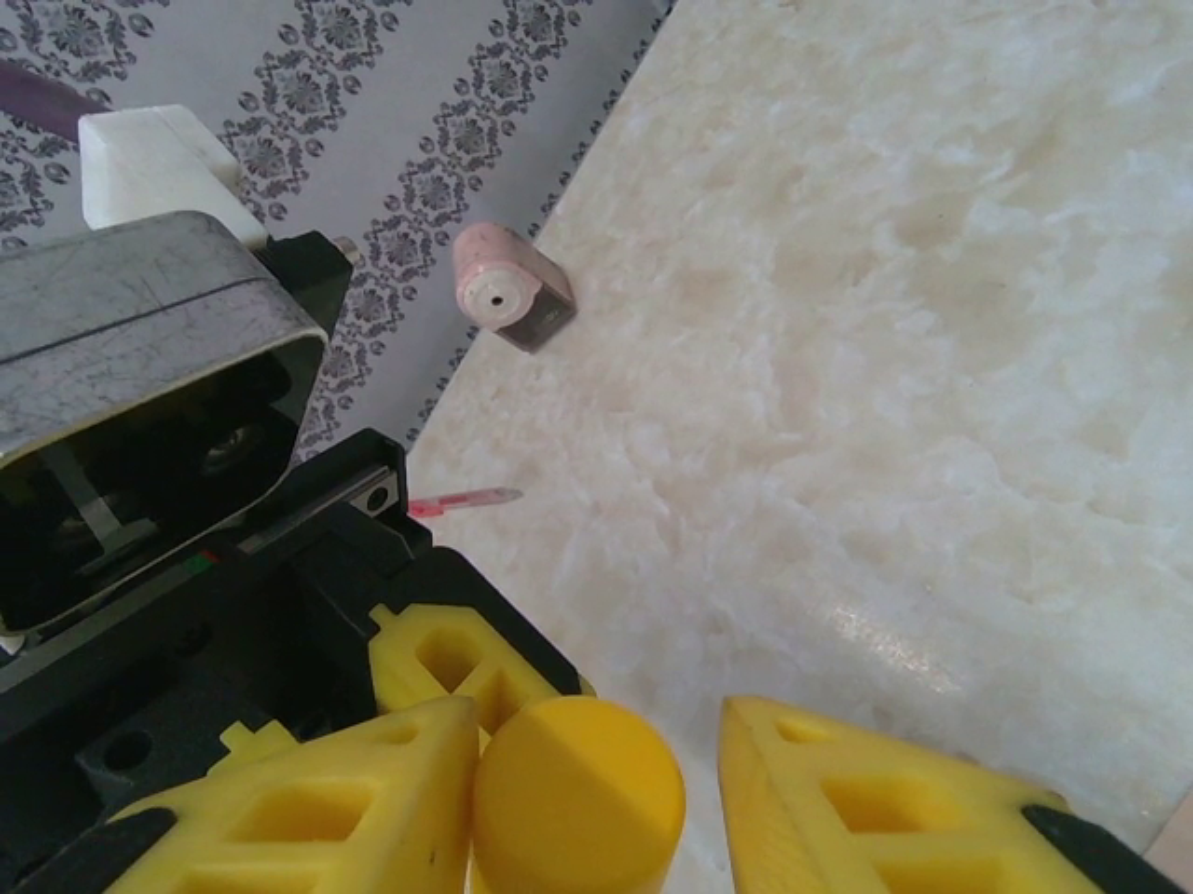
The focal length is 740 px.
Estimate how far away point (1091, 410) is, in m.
0.299
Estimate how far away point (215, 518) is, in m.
0.116
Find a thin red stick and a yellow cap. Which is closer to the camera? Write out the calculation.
Thin red stick: pixel (461, 500), depth ≈ 56.9 cm
Yellow cap: pixel (576, 798), depth ≈ 8.5 cm
Comparison: 8.5 < 56.9
Answer: yellow cap
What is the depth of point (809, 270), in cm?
42.7
